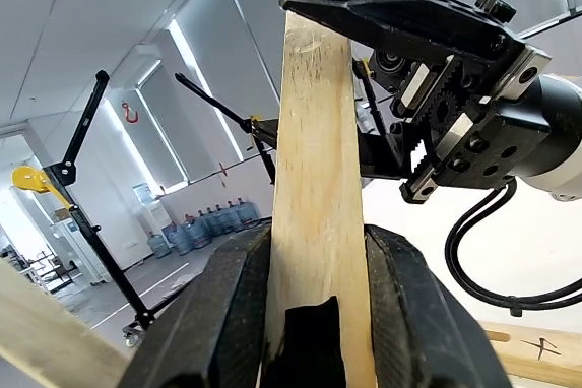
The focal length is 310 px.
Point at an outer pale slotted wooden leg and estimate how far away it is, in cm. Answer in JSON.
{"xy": [317, 231], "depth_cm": 9.1}
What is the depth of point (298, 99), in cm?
10.8
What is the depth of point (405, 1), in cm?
10.9
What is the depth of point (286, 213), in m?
0.09
